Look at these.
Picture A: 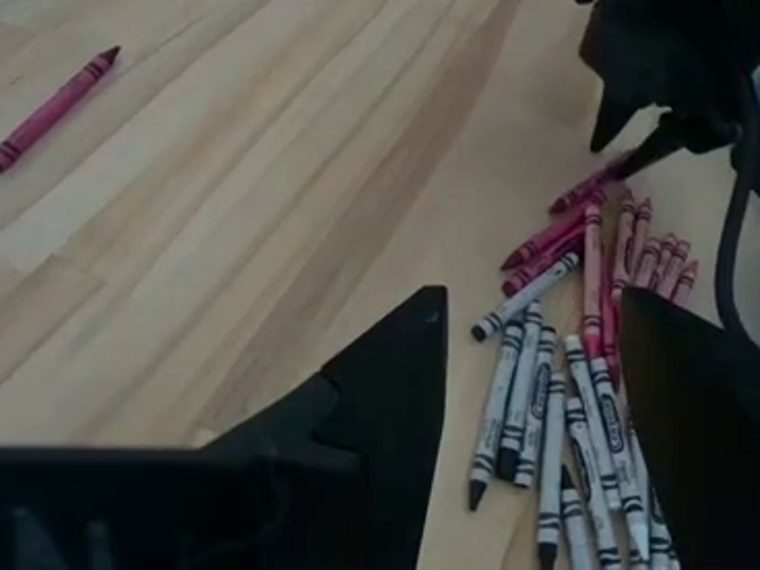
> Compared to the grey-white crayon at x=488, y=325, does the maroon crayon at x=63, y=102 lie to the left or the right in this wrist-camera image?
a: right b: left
b
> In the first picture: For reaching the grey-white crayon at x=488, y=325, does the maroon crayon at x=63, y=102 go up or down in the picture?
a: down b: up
a
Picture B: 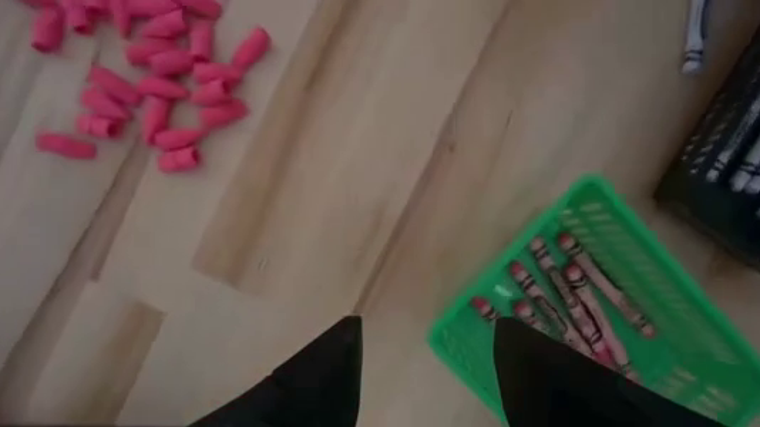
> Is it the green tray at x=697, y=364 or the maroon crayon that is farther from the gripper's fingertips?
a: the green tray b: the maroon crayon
a
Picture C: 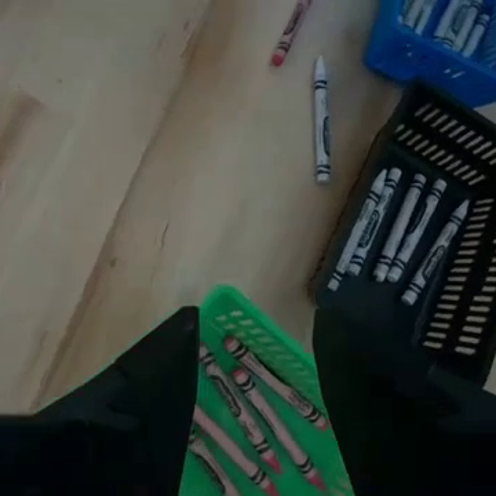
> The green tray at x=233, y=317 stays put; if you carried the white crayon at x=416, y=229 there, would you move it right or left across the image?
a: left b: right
a
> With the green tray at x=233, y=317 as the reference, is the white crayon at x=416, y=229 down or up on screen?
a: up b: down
a
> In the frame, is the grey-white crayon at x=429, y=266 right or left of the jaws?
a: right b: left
a
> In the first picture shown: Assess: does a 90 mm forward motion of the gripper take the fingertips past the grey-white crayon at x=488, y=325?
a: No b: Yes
a
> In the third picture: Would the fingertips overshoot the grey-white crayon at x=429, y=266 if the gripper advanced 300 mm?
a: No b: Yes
b
